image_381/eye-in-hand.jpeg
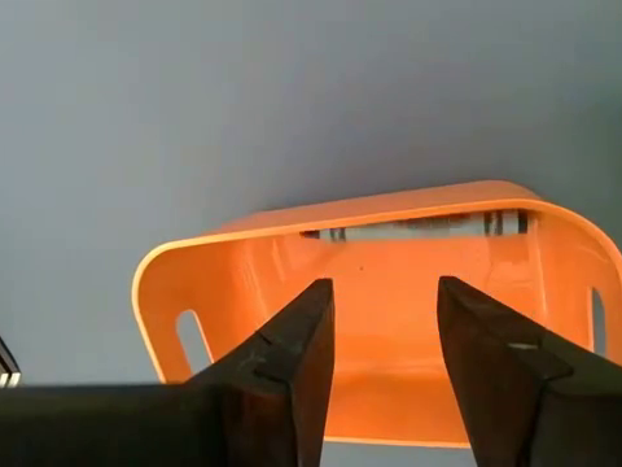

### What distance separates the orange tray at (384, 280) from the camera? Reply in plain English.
About 181 mm.

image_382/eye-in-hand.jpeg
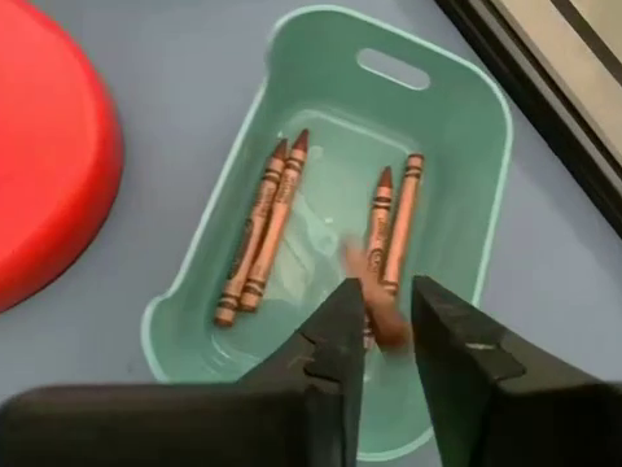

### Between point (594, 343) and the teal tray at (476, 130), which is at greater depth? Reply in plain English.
That's point (594, 343).

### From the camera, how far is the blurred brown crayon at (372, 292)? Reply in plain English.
It's roughly 192 mm from the lens.

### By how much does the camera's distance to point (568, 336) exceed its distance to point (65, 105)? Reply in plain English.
Looks like 32 mm.

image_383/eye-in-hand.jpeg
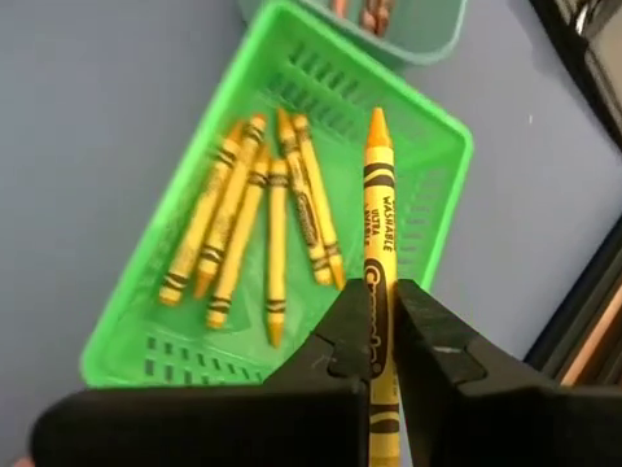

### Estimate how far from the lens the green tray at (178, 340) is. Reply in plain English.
189 mm from the camera.

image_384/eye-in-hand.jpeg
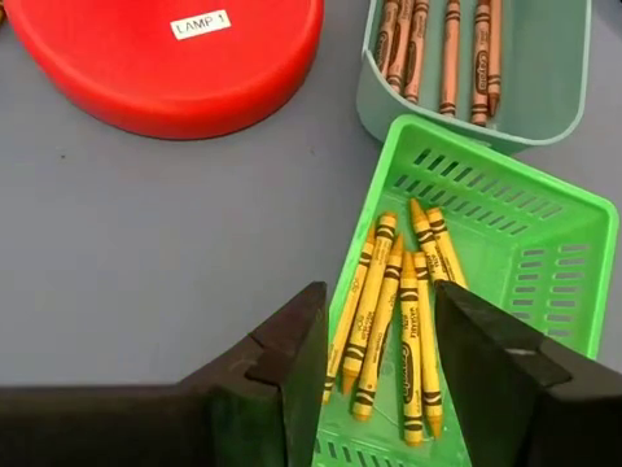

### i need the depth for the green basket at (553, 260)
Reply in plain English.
Roughly 200 mm.

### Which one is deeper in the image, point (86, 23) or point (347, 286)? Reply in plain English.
It would be point (86, 23).

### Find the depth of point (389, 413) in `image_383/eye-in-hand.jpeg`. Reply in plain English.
Estimated at 91 mm.

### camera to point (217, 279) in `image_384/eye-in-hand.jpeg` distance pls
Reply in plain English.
The depth is 204 mm.

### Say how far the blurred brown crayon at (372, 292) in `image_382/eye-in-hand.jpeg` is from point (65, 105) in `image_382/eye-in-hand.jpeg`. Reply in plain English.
Somewhere around 149 mm.

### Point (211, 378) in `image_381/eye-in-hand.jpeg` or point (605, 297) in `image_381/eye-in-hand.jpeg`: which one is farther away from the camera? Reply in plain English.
Point (605, 297) in `image_381/eye-in-hand.jpeg` is deeper.

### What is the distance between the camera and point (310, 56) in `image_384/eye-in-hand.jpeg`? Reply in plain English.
About 215 mm.

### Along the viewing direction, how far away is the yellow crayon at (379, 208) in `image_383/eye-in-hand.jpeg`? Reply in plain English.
105 mm.

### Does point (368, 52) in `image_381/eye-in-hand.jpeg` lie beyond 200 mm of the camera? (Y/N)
N

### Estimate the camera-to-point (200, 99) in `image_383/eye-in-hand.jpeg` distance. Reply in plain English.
Close to 205 mm.

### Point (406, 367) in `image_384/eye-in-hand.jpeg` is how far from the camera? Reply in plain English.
Maybe 199 mm.

